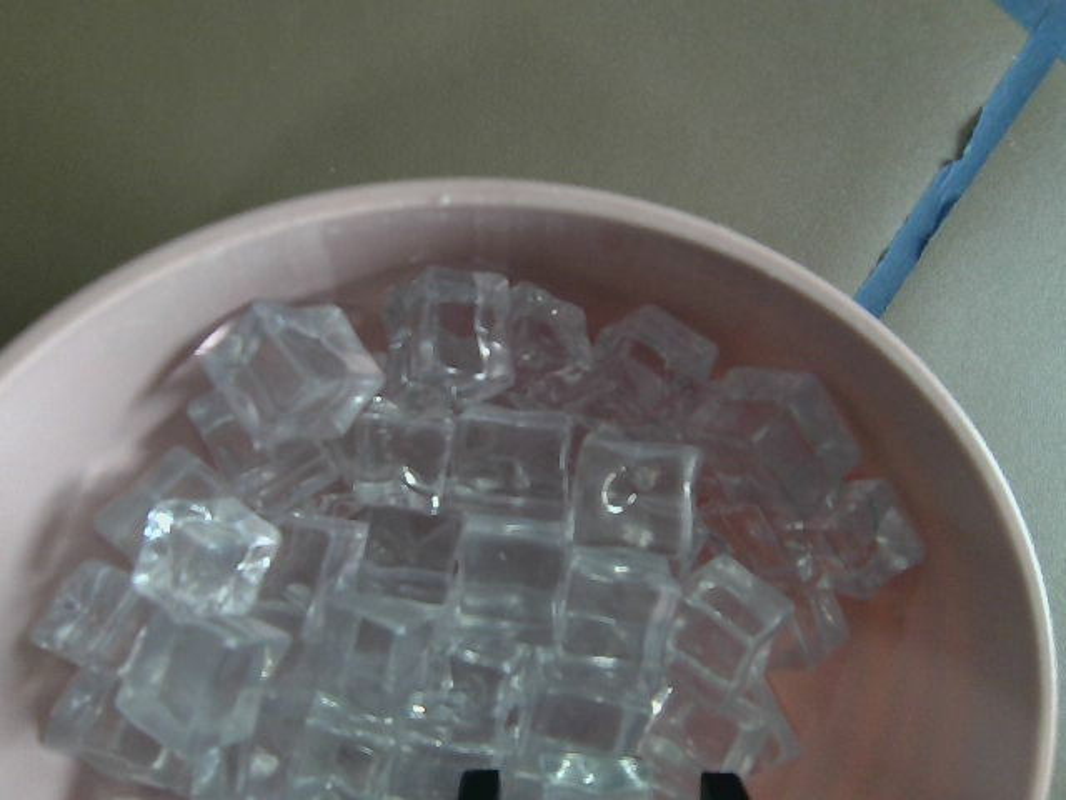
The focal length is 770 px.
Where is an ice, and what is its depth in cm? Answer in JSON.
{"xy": [293, 370], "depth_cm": 14.6}
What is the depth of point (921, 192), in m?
0.218
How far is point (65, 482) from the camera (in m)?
0.146
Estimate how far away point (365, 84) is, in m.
0.196
